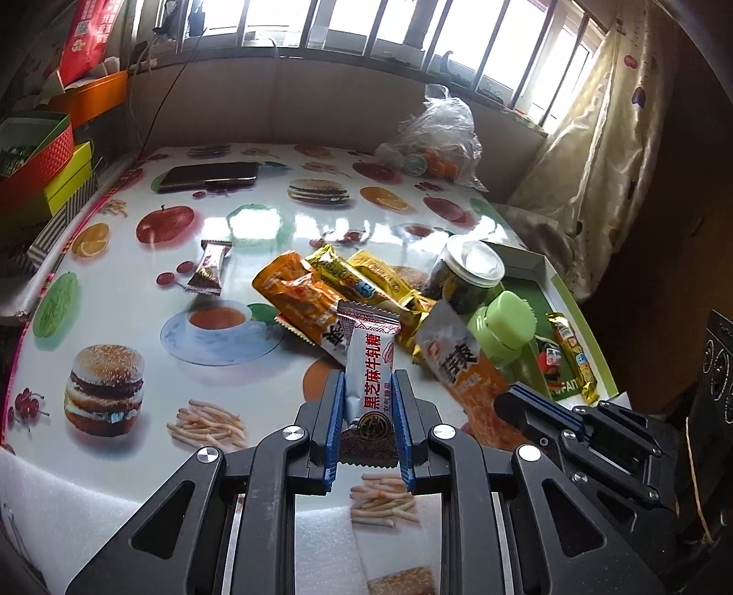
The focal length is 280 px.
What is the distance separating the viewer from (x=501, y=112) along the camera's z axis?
0.560 metres

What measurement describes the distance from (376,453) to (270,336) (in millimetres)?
152

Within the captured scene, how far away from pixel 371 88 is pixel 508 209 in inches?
19.44

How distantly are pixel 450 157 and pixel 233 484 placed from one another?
23.45 inches

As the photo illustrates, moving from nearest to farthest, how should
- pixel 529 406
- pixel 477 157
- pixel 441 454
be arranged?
pixel 441 454 < pixel 529 406 < pixel 477 157

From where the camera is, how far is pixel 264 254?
11.20 inches

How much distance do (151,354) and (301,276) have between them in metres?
0.151

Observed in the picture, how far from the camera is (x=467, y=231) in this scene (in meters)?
0.429

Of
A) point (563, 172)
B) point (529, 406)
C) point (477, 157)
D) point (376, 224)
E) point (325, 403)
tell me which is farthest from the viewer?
point (563, 172)

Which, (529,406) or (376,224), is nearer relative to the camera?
(529,406)

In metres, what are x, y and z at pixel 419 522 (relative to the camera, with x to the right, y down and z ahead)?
(0.039, 0.153, 0.156)

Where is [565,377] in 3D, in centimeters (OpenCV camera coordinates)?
(24.4, 8.5, 27.3)

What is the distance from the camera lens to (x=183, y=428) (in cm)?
15.9

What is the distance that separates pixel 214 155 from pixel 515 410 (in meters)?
0.579

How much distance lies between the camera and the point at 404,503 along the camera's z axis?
165mm

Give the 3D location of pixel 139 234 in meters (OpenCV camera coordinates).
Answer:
(-0.278, -0.091, 0.258)

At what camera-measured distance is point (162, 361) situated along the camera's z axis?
7.23 inches

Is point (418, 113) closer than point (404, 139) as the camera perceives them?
No

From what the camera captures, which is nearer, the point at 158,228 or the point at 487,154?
the point at 158,228

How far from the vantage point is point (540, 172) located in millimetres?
646

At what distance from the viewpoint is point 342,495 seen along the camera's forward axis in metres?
0.162

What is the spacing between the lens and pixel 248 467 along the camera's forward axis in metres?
0.067

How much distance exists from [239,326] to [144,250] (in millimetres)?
168
